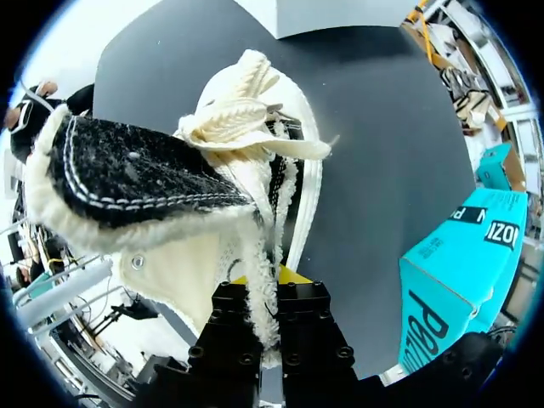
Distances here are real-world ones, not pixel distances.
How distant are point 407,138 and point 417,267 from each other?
178mm

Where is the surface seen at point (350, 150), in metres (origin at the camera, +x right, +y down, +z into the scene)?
(0.093, -0.063, 0.197)

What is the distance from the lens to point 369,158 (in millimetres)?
197

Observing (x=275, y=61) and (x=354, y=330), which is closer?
(x=275, y=61)

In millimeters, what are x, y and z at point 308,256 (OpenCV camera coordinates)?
(42, 67, 212)

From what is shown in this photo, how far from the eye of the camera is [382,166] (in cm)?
19.7

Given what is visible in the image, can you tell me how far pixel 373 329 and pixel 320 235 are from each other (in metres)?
0.225

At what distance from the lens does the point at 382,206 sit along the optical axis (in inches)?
7.97

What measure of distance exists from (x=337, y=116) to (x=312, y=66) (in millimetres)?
80

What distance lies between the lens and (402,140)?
0.192m

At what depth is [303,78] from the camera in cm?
18.8

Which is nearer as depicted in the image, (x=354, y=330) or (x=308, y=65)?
(x=308, y=65)

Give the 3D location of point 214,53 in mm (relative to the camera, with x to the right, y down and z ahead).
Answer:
(-86, -215, 184)

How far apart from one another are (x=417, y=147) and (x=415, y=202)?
0.268ft

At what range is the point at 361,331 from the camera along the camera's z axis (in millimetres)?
224

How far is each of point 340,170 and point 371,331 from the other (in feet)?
0.956

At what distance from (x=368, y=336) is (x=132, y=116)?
55.7 centimetres

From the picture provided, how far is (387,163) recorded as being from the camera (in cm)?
19.7

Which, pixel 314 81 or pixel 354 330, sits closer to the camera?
pixel 314 81

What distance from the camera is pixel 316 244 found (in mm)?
210

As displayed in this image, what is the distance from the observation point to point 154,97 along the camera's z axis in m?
0.193
